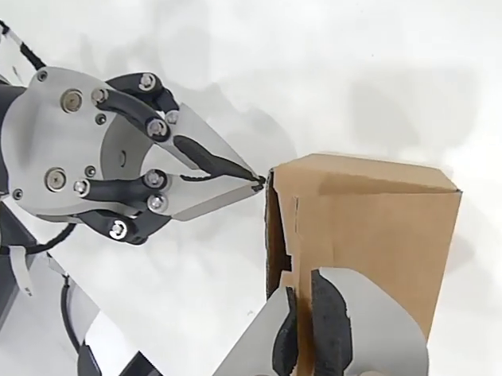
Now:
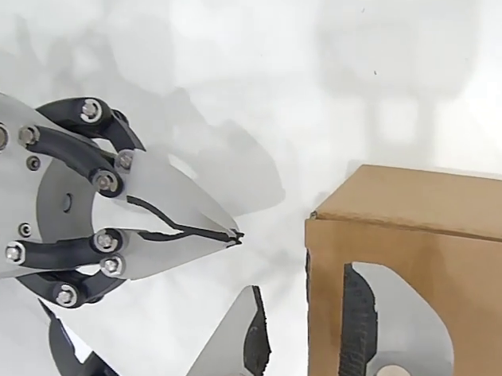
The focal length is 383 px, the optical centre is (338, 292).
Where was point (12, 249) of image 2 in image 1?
[79, 184]
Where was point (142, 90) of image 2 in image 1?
[183, 88]
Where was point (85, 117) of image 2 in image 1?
[142, 86]
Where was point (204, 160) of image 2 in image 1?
[233, 143]
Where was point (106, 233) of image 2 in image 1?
[154, 172]
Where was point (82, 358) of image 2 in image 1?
out of view
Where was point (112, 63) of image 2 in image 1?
[160, 68]
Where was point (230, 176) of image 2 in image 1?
[254, 155]
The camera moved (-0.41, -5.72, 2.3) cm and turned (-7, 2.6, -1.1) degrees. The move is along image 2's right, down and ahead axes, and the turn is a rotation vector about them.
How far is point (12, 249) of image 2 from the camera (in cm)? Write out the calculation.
Match in image 1: (79, 184)
Lens distortion: too large to triangulate
Depth by eye ≈ 14.0 cm
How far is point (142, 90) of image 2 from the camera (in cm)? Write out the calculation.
Match in image 1: (183, 88)
Lens distortion: small
Corrected for the turn = (183, 88) rotated by (7, -2.6, 1.1) degrees = (154, 15)
Disparity in y = 15 - 90 = -75 px
Pixels from centre = 15 - 292 = -277 px
Depth = (focal length * move down - pixels from centre * move ahead) / disparity = (383 * (-5.72) - (-277) * 2.3) / (-75) = (-2190.76 - (-637.1)) / (-75) = -1553.66 / (-75) = 20.7 cm
